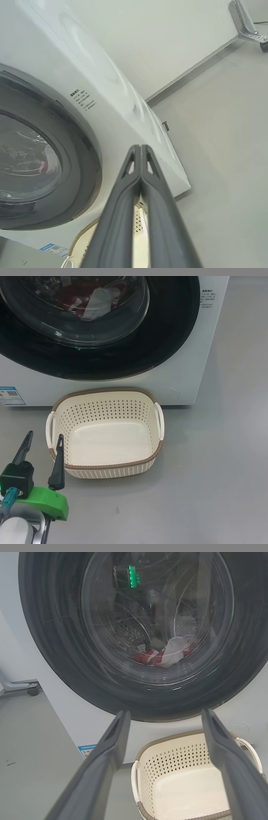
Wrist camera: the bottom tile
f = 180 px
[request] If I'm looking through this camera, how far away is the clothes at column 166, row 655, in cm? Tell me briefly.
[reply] Measured from the camera, the clothes at column 166, row 655 is 47.3 centimeters away.
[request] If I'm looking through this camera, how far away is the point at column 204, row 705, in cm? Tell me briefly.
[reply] Measured from the camera, the point at column 204, row 705 is 39.2 centimeters away.
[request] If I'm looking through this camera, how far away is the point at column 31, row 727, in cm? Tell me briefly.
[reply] Measured from the camera, the point at column 31, row 727 is 92.9 centimeters away.
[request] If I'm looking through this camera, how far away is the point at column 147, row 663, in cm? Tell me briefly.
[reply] Measured from the camera, the point at column 147, row 663 is 48.0 centimeters away.
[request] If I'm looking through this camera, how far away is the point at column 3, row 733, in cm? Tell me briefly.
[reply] Measured from the camera, the point at column 3, row 733 is 93.5 centimeters away.
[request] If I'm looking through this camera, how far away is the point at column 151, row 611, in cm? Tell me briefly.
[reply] Measured from the camera, the point at column 151, row 611 is 42.9 centimeters away.
